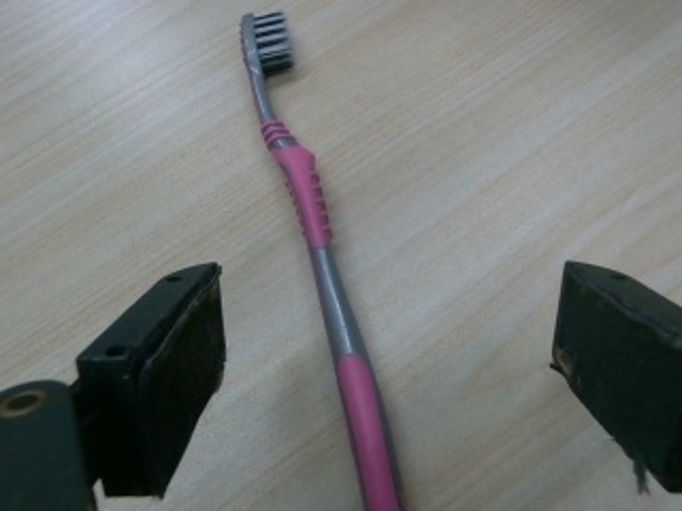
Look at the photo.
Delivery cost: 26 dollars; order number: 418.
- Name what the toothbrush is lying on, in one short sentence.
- The toothbrush is lying on a surface with a light wood grain.
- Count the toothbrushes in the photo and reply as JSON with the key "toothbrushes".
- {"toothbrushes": 1}
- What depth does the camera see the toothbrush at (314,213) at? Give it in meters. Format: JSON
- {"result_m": 0.140}
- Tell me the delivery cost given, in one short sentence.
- The delivery cost is 26 dollars.
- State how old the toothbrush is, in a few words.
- Can't tell from the photo.
